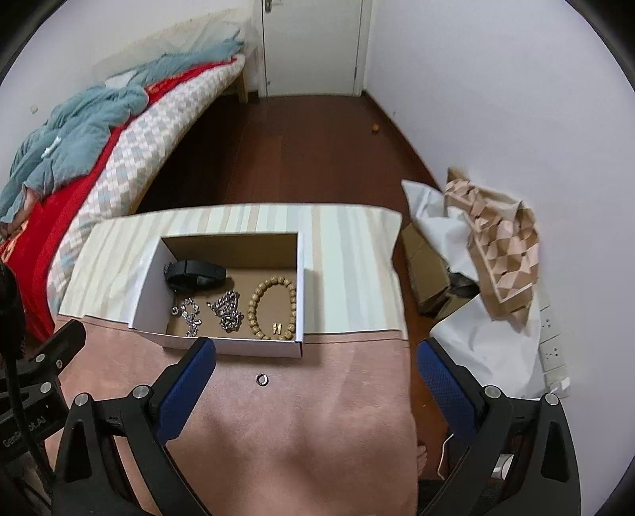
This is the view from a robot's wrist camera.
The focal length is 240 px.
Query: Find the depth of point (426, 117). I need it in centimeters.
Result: 94.8 centimeters
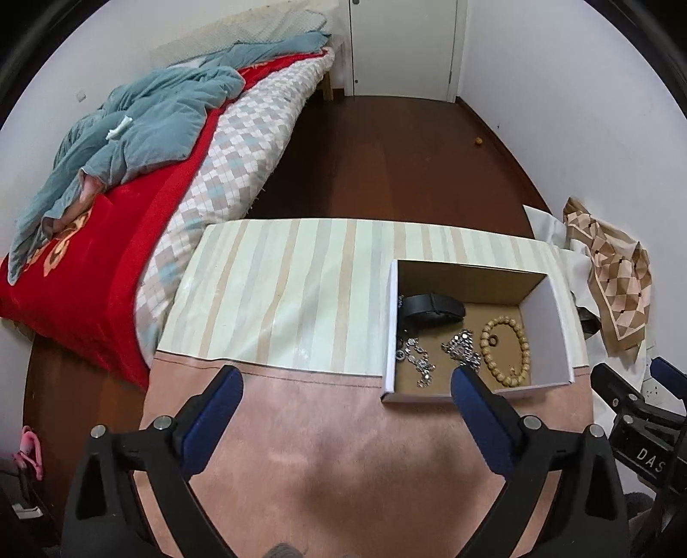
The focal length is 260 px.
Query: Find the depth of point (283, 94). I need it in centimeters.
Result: 65.0 centimeters
